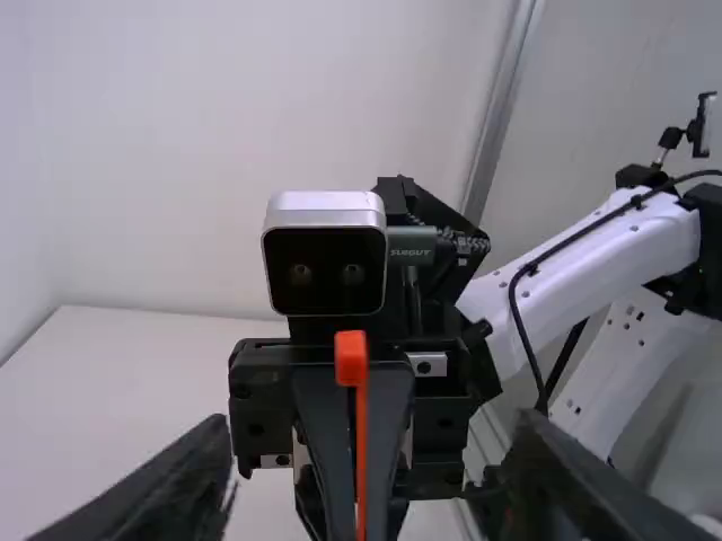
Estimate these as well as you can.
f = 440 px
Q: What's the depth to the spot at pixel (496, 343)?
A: Close to 29.3cm.
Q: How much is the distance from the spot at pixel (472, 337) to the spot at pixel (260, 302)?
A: My estimate is 71.9cm.
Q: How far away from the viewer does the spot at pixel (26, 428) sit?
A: Depth: 58.7cm.
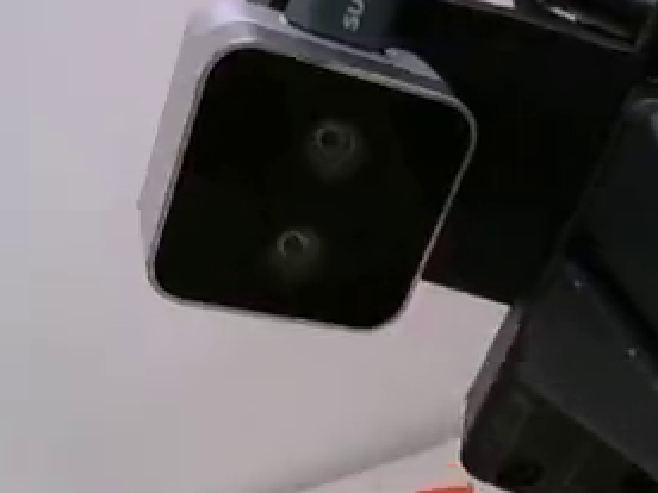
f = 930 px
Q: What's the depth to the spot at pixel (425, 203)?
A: Close to 14.3cm.
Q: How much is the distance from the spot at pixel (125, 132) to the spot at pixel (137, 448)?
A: My estimate is 32.0cm.
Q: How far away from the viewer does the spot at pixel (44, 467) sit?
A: Depth: 89.4cm.
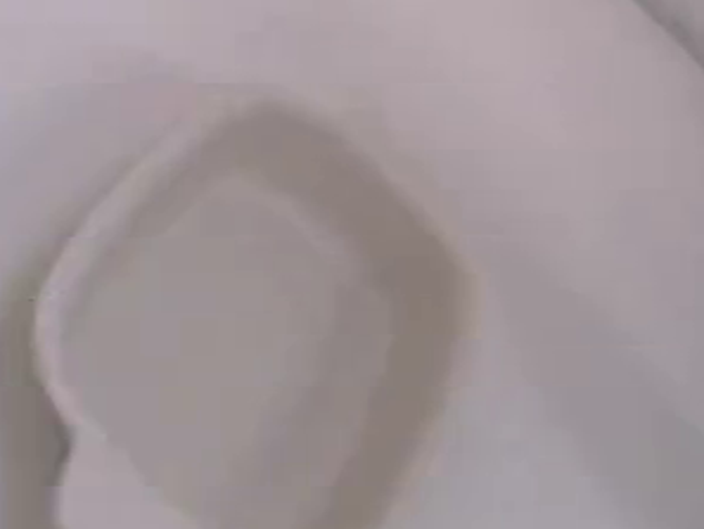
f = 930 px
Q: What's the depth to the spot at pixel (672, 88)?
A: Close to 79.8cm.
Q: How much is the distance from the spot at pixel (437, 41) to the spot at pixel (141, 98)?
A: My estimate is 24.2cm.
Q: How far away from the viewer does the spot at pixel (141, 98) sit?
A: Depth: 39.9cm.
